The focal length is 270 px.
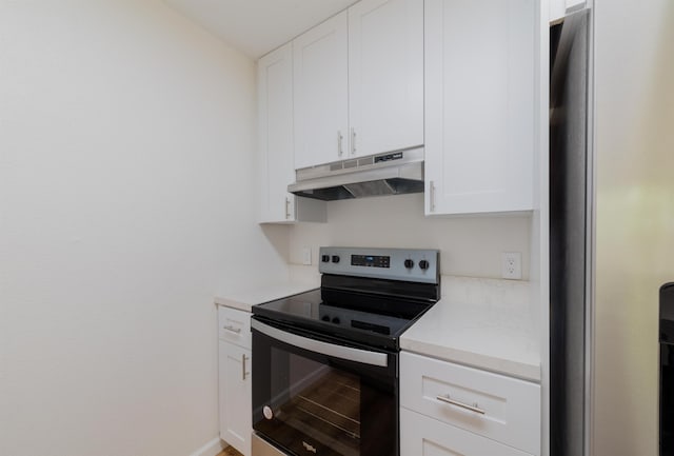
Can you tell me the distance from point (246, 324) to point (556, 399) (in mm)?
1264

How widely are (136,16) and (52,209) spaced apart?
94 centimetres

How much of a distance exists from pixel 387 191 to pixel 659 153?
1.08 meters

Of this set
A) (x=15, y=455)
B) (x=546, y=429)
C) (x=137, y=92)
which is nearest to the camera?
(x=546, y=429)

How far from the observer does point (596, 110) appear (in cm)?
54

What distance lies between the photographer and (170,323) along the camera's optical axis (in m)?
1.35

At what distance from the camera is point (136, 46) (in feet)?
4.07

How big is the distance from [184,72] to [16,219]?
38.8 inches

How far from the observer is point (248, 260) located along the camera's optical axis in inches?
68.6

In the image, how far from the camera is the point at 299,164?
1589 millimetres

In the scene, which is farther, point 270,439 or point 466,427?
point 270,439

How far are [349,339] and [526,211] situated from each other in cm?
81

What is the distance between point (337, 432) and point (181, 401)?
85 centimetres

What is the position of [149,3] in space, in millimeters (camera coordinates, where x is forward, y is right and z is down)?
(1286, -893, -1066)

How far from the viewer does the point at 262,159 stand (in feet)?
5.85

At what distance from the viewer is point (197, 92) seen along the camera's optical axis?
4.85 feet

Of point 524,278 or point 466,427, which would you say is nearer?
point 466,427

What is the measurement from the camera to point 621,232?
20.3 inches

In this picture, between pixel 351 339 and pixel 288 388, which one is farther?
pixel 288 388

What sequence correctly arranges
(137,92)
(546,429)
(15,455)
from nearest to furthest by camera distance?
(546,429), (15,455), (137,92)

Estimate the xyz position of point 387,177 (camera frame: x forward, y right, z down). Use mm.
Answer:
(1182, 218, -221)

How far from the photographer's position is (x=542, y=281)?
72 cm

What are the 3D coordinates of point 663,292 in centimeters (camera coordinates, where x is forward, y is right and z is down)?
(48, 58, 11)
